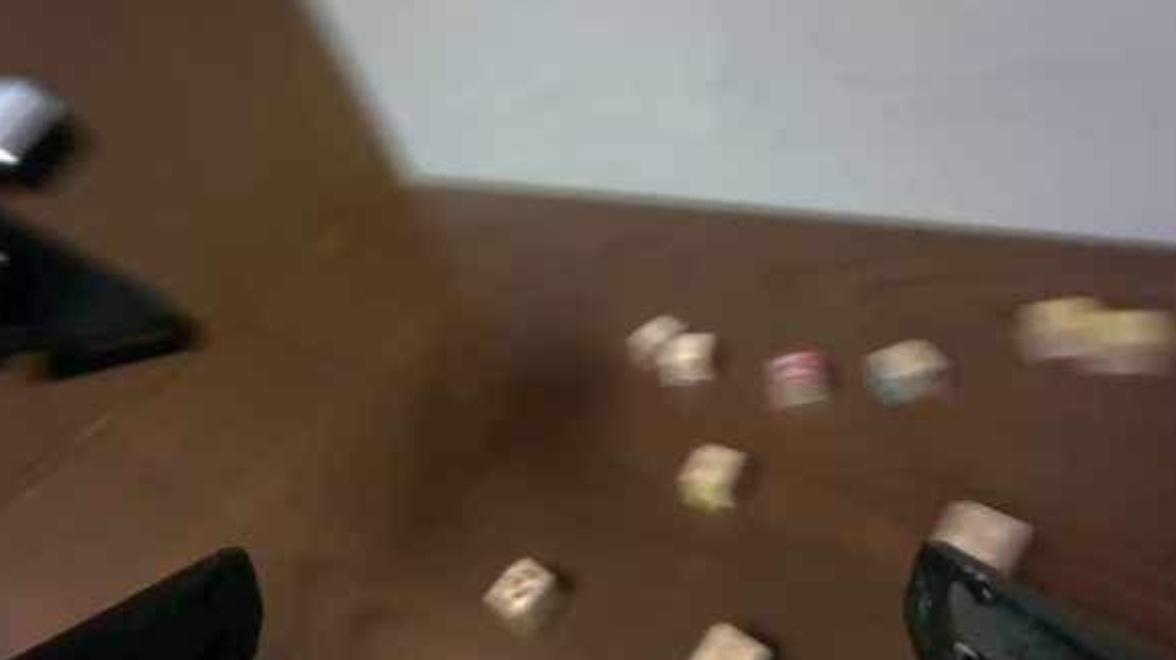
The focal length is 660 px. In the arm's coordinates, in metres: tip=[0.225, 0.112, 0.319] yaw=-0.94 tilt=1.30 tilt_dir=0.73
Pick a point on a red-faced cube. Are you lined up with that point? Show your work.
Red-faced cube: at (799, 370)
Going straight down, the gripper lands: below the picture
Error right in the picture ≈ 0.081 m
Error up in the picture ≈ 0.326 m
Picture right, in the arm's axes = (cos(yaw), sin(yaw)) = (cos(-0.94), sin(-0.94)) = (0.590, -0.808)
Picture up, in the arm's axes = (-sin(yaw), cos(yaw)) = (0.808, 0.590)
Move = error right · picture right + error up · picture up = 0.081 · (0.590, -0.808) + 0.326 · (0.808, 0.590) = (0.311, 0.127) m
Target = tip + move = (0.225, 0.112) + (0.311, 0.127) = (0.536, 0.239) m
Distance to move = √(0.311² + 0.127²) = 0.336 m
Lined up (within 0.02 m)? 0.336 ≥ 0.02, so no
